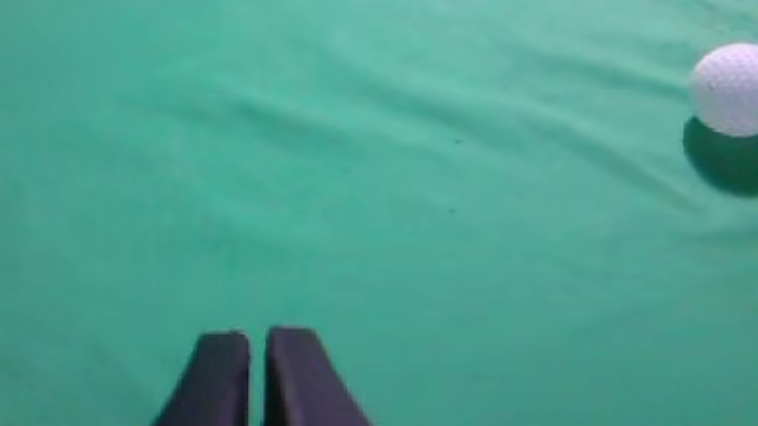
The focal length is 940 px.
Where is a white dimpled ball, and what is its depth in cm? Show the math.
Pixel: (743, 86)
Edges: (743, 44), (743, 136)
Apparent span = 136 - 44 = 92 px
True span ~ 3.9 cm
Depth = focal length * true span / apparent span = 940 * 3.9 / 92 = 39.8 cm
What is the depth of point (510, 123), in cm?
42.5
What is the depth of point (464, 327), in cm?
35.5
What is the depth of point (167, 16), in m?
0.492
